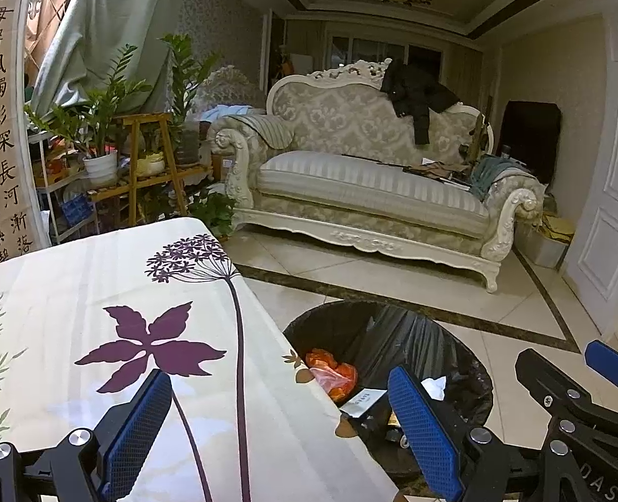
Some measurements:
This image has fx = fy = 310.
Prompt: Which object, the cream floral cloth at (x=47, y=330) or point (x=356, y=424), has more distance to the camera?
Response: Point (x=356, y=424) is further away.

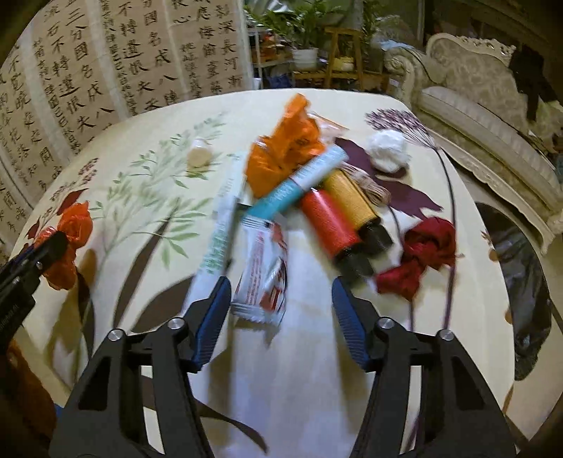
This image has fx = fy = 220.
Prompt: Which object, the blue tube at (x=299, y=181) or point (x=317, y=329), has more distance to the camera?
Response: The blue tube at (x=299, y=181) is further away.

